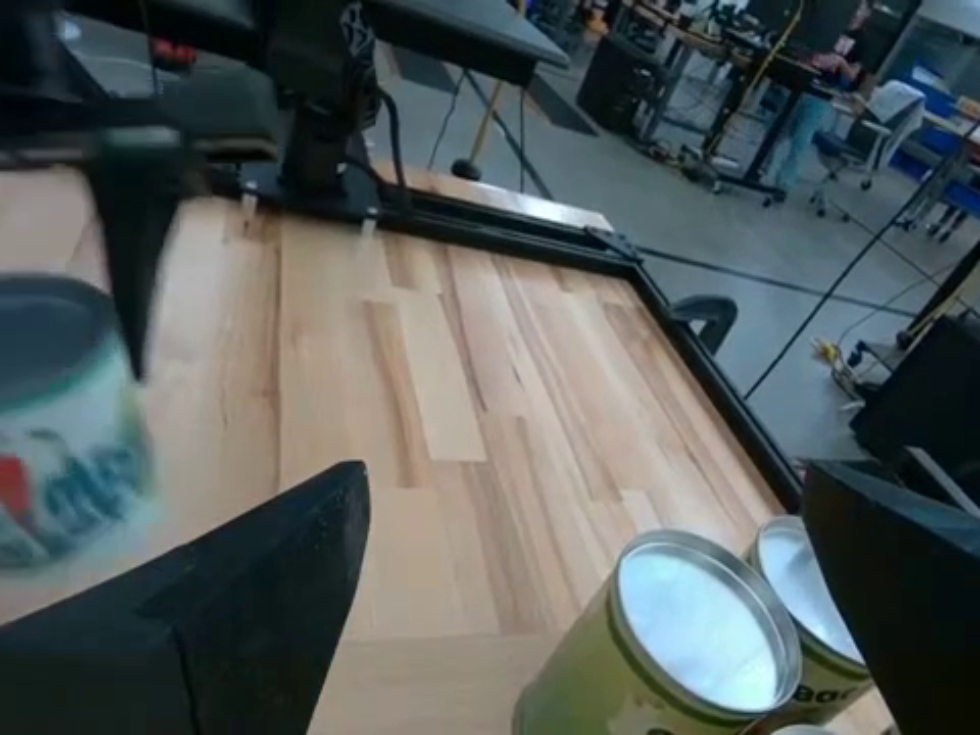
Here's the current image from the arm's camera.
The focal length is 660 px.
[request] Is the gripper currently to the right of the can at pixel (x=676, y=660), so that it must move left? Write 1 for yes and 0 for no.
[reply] 0
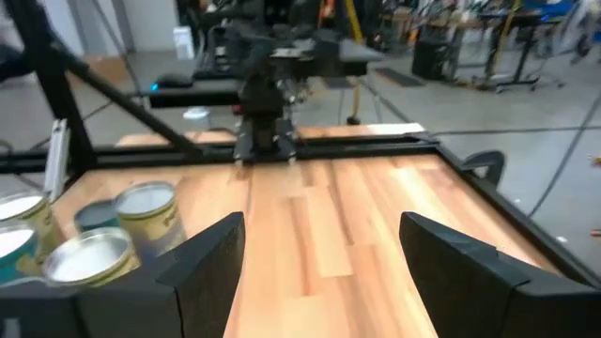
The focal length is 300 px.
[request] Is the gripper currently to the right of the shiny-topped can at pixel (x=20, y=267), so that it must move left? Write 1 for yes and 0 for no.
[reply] 1
